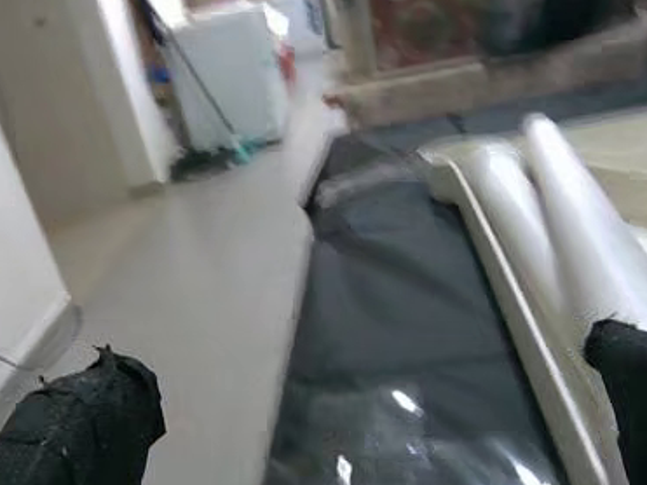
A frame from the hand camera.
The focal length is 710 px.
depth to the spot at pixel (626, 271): 28.8 cm
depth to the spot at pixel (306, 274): 49.4 cm
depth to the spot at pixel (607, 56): 110.3 cm
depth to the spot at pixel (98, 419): 8.1 cm
